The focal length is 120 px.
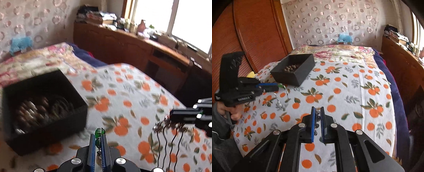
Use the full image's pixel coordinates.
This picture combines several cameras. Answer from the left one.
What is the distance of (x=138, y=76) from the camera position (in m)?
0.394

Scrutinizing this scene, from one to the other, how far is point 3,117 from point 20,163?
7.5cm

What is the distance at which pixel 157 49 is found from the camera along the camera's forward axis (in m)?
1.185

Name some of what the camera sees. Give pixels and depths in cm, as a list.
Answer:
- bedspread [137,100]: 29.2 cm
- black box [43,109]: 18.2 cm

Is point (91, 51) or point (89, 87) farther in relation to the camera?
point (91, 51)

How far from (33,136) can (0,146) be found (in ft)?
0.315

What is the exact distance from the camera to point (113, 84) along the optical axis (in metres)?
0.328

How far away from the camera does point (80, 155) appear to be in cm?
8.2

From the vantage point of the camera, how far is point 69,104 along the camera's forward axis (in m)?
0.217

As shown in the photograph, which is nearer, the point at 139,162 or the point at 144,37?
the point at 139,162

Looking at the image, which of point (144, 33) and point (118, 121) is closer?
point (118, 121)

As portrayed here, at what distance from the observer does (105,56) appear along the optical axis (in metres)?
1.726

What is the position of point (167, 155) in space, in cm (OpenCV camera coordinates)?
(12.1, 12.6, 17.9)

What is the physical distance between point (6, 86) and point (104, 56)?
1.636 metres

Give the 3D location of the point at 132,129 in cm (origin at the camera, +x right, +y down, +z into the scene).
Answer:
(5.2, 8.3, 21.8)

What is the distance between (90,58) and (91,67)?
21.2 centimetres

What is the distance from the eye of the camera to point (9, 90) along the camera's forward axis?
17.7 centimetres

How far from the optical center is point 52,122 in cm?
13.5
